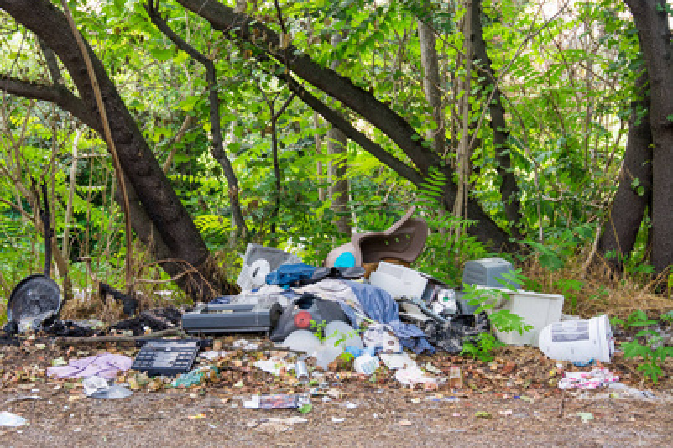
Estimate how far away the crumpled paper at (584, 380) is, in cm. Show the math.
Edges: (557, 385), (618, 375)
Actual size ≈ 34.1 cm
Apparent size = sqrt((618 - 557)^2 + (385 - 375)^2) = 62 px
Focal length ≈ 680 px
Distance from the camera = focal length * actual size / apparent size = 680 * 34.1 / 62 = 374.0 cm
